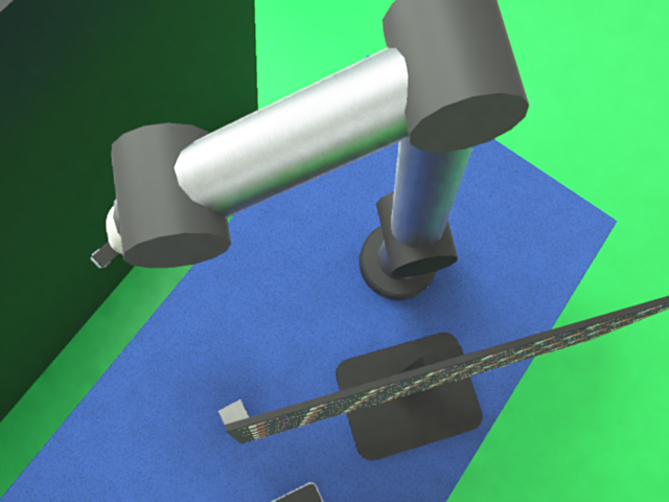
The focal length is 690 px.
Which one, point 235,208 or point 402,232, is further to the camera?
point 402,232

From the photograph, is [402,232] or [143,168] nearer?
[143,168]

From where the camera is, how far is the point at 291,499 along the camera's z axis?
109.6 centimetres

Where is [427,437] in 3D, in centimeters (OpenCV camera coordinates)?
(15.2, 30.6, 114.1)

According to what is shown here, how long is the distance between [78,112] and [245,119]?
0.623 m

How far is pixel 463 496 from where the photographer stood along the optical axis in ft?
5.689

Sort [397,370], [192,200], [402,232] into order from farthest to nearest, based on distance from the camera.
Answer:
[397,370], [402,232], [192,200]

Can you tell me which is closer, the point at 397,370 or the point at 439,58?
the point at 439,58

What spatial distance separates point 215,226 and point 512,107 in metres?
0.289

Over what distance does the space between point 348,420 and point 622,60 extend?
63.11 inches

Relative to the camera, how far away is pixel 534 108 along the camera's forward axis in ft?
6.840

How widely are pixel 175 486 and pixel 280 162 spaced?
2.240 feet

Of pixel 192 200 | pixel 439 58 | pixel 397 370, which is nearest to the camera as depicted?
pixel 439 58

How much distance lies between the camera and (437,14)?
0.567m

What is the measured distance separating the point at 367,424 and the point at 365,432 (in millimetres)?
14

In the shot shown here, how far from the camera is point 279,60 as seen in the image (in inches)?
80.99

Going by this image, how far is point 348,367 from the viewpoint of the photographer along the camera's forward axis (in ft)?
3.818

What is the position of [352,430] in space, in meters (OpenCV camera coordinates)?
(0.030, 0.293, 1.134)

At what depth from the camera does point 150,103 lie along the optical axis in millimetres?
1348

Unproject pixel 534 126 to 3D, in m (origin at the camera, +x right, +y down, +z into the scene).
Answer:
(0.595, -0.371, 2.067)

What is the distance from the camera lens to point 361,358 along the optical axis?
1.170m

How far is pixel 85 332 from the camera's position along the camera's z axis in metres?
1.772

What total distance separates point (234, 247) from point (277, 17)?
1125 millimetres
